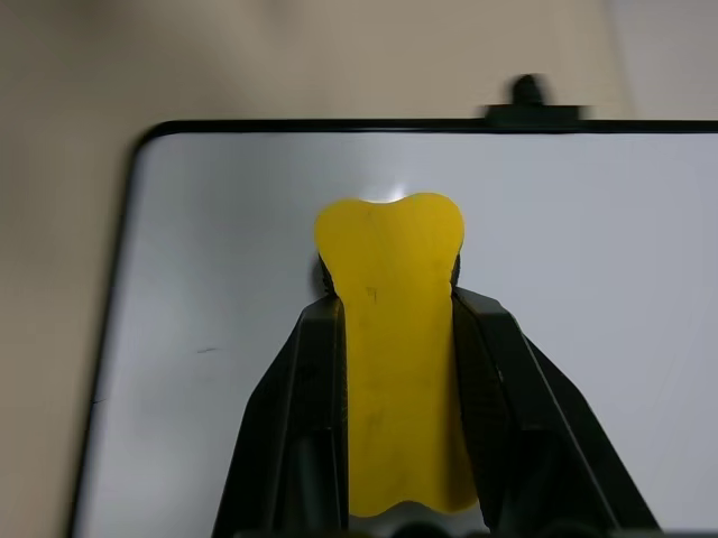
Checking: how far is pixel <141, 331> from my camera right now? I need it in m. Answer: I'd say 0.099 m.
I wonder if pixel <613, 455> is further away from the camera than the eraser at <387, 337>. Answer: no
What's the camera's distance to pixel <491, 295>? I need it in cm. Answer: The camera is 11.2 cm from pixel <491, 295>.
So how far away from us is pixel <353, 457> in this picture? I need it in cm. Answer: It's 8.5 cm away.
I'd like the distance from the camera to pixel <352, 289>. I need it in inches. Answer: I'd say 3.7 in.
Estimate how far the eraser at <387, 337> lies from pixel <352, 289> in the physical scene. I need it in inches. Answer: The distance is about 0.5 in.
